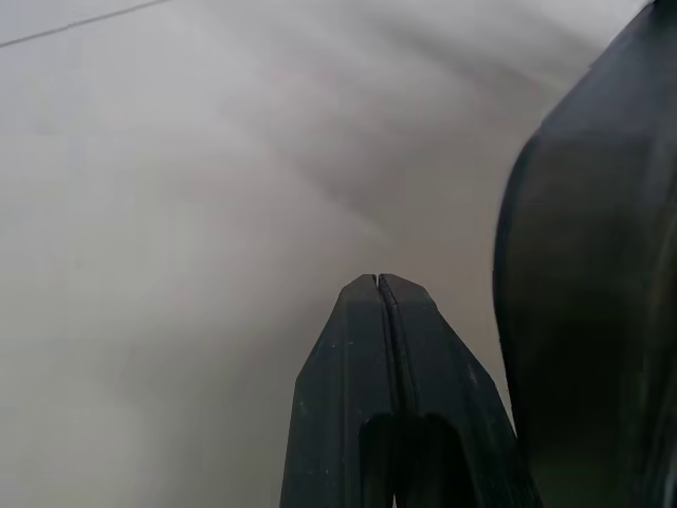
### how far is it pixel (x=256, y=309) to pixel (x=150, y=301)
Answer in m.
0.026 m or so.

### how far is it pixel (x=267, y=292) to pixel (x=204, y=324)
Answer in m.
0.017 m or so.

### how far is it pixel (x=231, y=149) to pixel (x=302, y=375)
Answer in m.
0.094 m or so.

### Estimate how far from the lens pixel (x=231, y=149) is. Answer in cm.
13.7 cm, roughly.

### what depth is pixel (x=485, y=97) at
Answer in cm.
Approximately 18.0 cm.

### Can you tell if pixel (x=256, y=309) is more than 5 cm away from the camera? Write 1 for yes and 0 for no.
1

